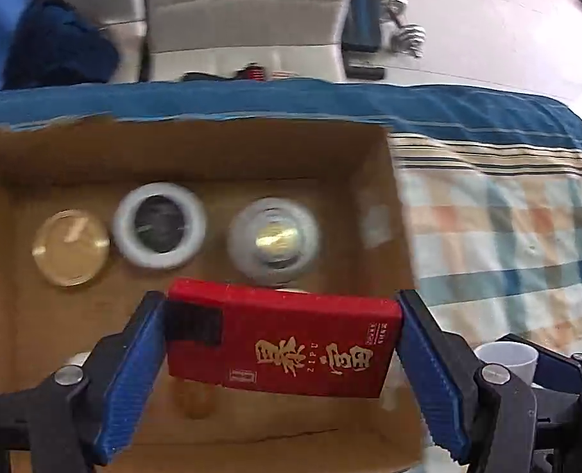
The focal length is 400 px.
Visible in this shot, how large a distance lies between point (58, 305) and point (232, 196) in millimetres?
190

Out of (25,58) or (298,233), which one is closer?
(298,233)

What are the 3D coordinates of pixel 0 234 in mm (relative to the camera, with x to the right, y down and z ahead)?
(-256, 6, 280)

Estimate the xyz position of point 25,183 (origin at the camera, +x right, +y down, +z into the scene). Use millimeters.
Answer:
(-248, -43, 306)

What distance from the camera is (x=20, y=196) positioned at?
30.9 centimetres

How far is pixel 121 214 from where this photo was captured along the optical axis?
0.302 m

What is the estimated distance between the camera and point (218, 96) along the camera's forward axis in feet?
1.201

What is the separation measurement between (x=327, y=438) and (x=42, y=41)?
78.9 centimetres

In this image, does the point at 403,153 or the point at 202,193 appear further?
the point at 403,153

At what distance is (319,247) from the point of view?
356 mm

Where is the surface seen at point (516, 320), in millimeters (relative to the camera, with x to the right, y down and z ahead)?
(250, 100, 382)

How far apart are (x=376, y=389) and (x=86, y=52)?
76.9cm

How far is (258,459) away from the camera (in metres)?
0.270

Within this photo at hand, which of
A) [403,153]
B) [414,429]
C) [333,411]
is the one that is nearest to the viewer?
[414,429]

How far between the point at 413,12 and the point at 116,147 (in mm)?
1547

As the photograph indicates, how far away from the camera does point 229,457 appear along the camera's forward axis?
275mm

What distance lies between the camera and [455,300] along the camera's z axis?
0.376 m

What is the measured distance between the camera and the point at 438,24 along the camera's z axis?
1395 mm

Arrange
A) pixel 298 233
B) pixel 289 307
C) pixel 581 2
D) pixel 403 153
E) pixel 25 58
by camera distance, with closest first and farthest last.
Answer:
pixel 289 307, pixel 298 233, pixel 403 153, pixel 25 58, pixel 581 2

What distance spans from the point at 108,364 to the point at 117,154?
0.240 meters

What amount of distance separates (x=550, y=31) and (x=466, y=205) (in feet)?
6.550

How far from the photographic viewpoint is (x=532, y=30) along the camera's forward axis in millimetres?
1539
